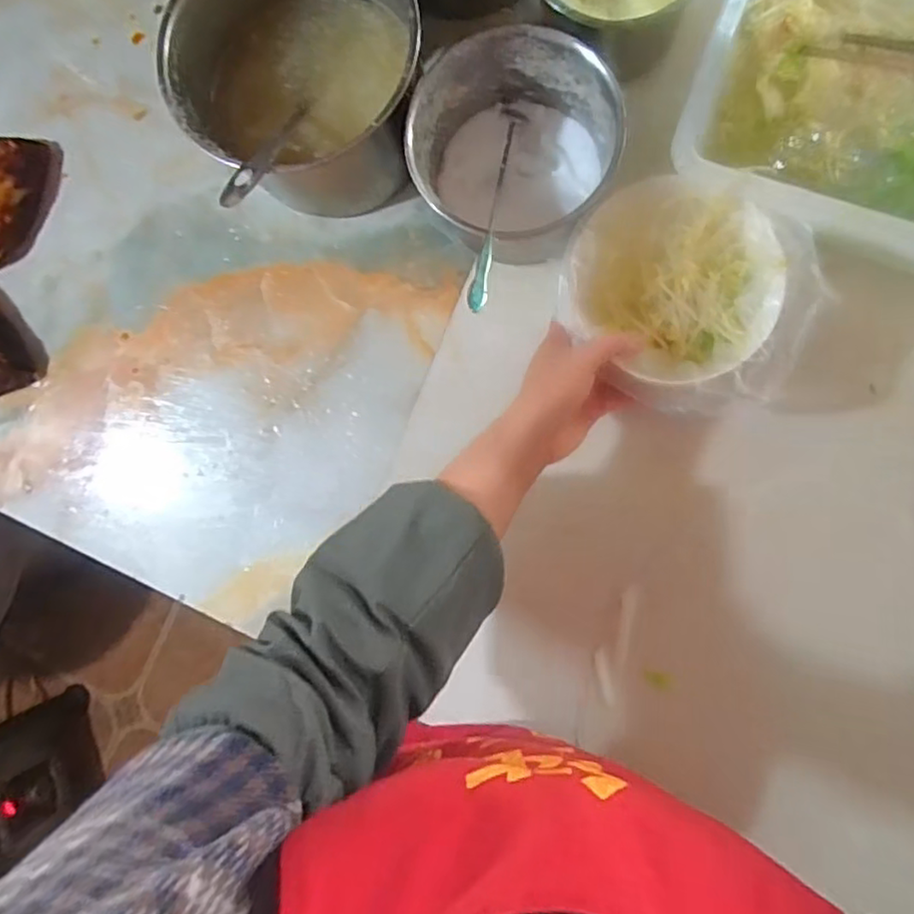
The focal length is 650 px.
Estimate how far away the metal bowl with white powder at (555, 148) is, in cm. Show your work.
Edge pixels: (513, 24), (513, 264)
Physical span ≈ 19.5 cm
Span in pixels = 264 − 24 = 240 px
Depth = focal length × physical span / span in pixels = 650 × 19.5 / 240 = 52.8 cm
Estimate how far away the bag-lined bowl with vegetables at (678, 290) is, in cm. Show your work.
Edge pixels: (574, 239), (799, 352)
Physical span ≈ 18.9 cm
Span in pixels = √((799 − 574)² + (352 − 239)²) = 252 px
Depth = focal length × physical span / span in pixels = 650 × 18.9 / 252 = 48.7 cm
